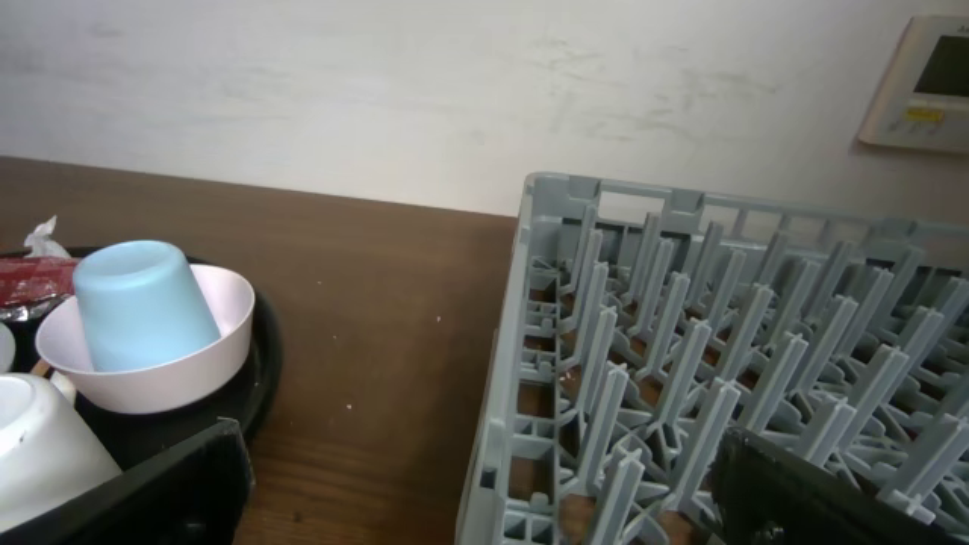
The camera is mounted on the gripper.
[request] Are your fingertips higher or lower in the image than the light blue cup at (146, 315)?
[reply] lower
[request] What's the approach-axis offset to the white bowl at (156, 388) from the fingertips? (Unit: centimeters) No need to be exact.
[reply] 16 cm
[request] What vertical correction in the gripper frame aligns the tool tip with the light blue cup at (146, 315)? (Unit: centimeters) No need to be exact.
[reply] 7 cm down
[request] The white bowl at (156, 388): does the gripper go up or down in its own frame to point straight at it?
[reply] down
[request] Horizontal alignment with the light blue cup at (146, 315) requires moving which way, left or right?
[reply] left
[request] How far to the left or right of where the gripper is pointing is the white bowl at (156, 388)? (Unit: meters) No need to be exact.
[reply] 0.19 m left
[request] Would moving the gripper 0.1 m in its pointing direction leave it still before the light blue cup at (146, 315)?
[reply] yes
